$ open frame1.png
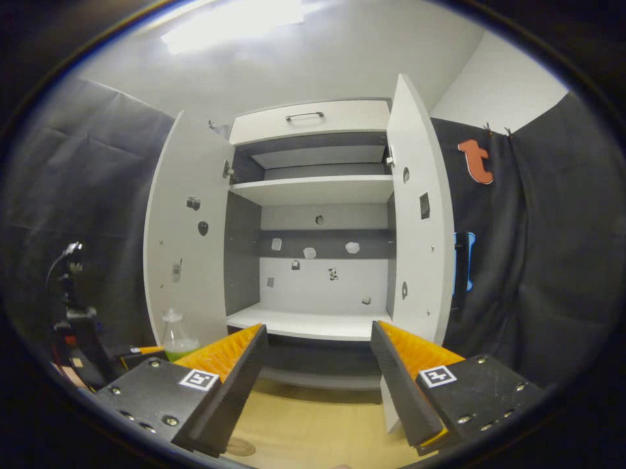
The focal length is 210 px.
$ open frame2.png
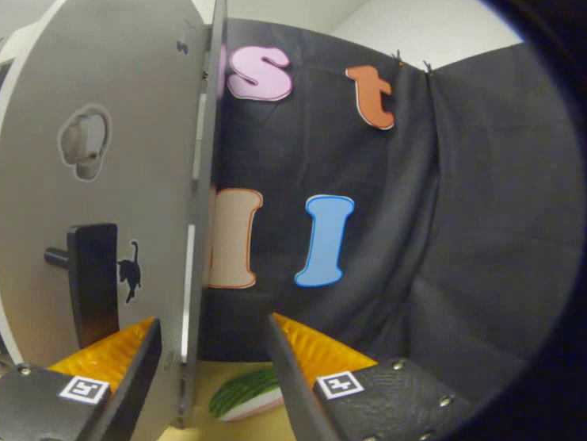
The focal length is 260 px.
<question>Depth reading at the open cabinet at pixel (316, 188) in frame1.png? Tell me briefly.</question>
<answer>Roughly 58.8cm from the viewpoint.</answer>
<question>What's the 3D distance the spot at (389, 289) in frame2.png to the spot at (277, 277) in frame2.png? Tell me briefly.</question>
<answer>Close to 44.9cm.</answer>
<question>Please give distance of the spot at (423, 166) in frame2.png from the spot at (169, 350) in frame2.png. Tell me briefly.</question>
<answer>Close to 97.0cm.</answer>
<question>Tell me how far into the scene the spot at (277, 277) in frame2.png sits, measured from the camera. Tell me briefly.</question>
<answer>75.9cm, roughly.</answer>
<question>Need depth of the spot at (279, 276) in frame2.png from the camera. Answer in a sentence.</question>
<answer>The depth is 76.0cm.</answer>
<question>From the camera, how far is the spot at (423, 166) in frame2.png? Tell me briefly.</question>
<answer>About 85.2cm from the camera.</answer>
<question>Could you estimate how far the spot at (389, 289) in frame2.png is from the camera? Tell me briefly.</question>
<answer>About 88.7cm.</answer>
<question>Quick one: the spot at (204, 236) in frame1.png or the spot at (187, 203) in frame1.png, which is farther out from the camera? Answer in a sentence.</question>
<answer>The more distant is the spot at (204, 236) in frame1.png.</answer>
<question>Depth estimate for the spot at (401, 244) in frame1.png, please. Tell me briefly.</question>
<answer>43.9cm or so.</answer>
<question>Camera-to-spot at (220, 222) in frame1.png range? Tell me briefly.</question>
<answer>About 53.6cm.</answer>
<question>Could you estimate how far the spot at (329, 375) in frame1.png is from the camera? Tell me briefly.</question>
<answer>Somewhere near 58.7cm.</answer>
